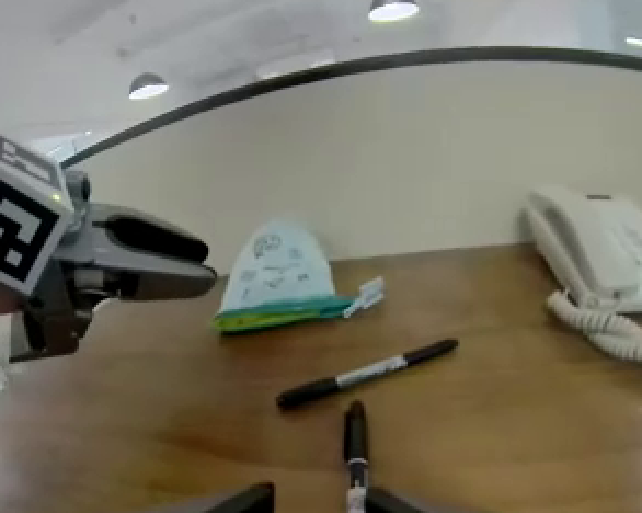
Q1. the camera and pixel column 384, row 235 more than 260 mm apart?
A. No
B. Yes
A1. B. Yes

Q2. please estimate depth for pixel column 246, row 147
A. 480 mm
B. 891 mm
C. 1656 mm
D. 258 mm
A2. A. 480 mm

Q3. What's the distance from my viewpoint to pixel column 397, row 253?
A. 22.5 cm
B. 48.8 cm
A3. B. 48.8 cm

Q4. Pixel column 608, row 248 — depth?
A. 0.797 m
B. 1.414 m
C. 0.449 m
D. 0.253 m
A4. D. 0.253 m

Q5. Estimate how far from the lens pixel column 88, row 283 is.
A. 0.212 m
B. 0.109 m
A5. A. 0.212 m

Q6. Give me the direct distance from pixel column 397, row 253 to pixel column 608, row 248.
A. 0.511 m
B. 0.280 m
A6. B. 0.280 m

